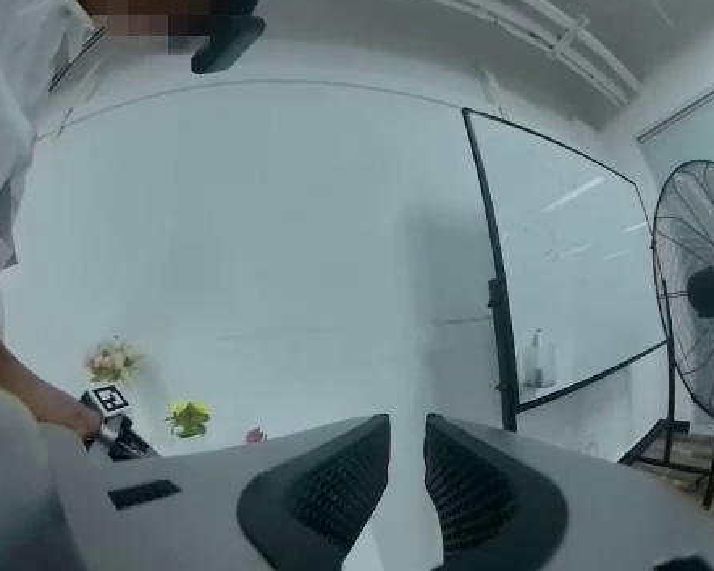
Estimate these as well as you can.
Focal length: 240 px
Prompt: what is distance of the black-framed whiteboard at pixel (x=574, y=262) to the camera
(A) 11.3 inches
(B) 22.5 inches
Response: (B)

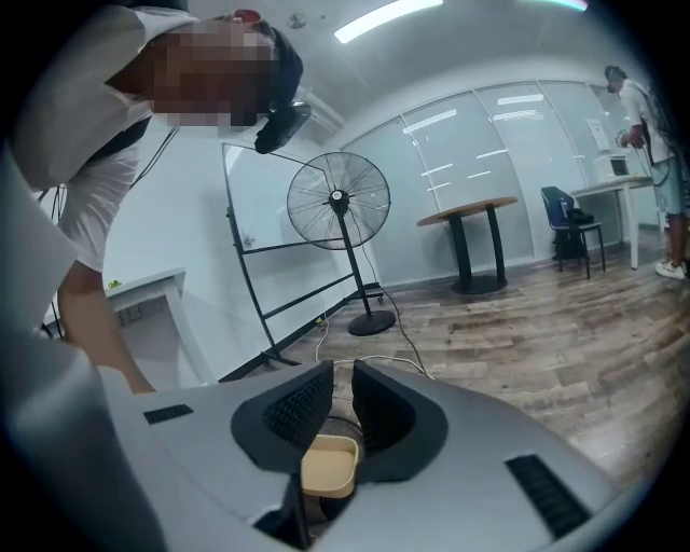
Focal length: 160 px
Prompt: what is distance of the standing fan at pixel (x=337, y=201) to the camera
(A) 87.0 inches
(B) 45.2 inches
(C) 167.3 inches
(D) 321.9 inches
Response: (B)

